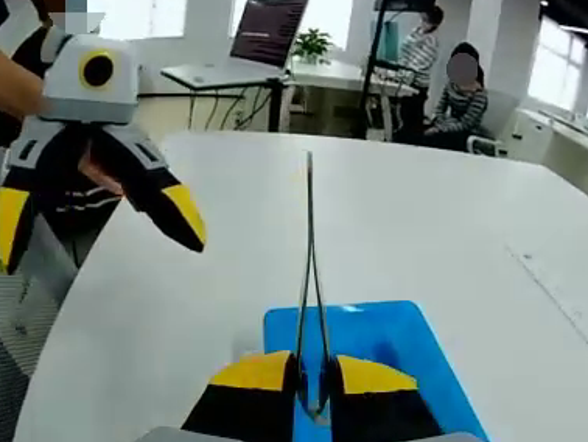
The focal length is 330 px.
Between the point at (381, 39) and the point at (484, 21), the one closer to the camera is the point at (381, 39).
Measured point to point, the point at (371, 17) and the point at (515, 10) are 2.0m apart.
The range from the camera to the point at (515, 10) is 2.8m.
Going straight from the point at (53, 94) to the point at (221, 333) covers 0.2m.
